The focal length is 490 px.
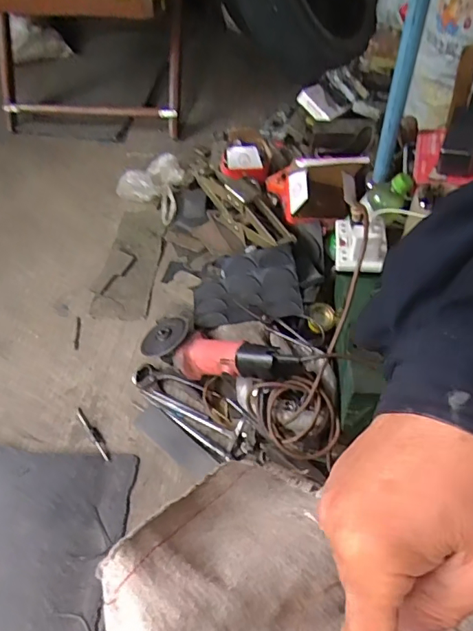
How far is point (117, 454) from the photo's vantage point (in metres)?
0.773

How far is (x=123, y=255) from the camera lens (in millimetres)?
991

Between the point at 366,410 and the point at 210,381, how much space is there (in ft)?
0.874

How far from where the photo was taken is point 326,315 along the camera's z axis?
83.5 centimetres

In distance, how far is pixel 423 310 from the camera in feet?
0.774

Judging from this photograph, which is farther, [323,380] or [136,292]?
[136,292]

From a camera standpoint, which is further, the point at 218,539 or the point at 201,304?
the point at 201,304

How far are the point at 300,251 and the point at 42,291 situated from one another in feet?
1.621

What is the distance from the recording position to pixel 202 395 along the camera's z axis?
0.823 meters

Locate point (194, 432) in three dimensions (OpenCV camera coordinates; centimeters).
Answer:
(-6.6, 18.5, 78.0)

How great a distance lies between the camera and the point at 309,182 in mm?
857

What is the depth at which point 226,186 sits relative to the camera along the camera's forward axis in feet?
2.864

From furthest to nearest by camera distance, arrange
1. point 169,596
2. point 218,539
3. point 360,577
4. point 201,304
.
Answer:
point 201,304, point 218,539, point 169,596, point 360,577

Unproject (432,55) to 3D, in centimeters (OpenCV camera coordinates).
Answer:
(29.3, -39.0, 73.5)

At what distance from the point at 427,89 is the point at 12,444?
2.905 feet

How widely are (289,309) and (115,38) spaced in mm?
816

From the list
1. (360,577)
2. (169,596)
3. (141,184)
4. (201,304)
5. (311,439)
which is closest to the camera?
(360,577)

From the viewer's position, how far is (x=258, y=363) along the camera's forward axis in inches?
28.42

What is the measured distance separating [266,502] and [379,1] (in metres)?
0.780

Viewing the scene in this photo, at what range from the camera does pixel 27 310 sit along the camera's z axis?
91.1cm

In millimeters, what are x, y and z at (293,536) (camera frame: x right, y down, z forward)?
(33, 130, 288)

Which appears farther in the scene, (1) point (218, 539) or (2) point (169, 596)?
(1) point (218, 539)

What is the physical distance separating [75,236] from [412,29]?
0.720m
